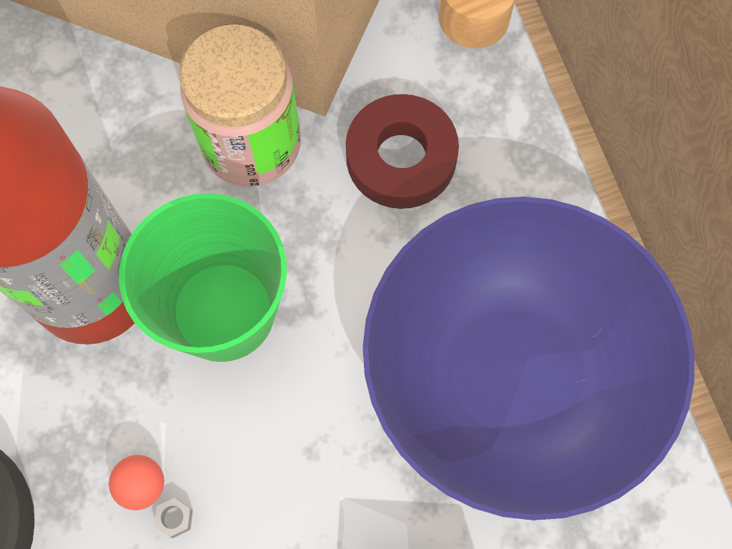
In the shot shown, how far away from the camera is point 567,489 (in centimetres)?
55.8

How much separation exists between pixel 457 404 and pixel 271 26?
24.7cm

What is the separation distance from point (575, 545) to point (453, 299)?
0.160 m

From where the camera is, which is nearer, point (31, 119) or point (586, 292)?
point (31, 119)

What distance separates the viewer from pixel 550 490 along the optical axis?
0.560 meters

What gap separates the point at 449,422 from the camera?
0.595m

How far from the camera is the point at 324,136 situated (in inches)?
26.01

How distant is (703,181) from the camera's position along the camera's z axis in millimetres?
1244

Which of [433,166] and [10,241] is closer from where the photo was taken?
[10,241]

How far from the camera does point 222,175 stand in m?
0.637

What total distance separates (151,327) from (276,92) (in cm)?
14.7

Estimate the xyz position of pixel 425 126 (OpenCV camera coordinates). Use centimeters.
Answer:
(3.8, -9.4, 64.2)

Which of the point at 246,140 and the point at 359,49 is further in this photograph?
the point at 359,49

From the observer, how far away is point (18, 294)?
521mm

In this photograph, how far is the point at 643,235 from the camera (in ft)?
4.899

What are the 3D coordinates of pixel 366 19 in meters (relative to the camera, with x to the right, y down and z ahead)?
(0.000, -0.171, 0.675)

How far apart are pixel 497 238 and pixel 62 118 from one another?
0.297m
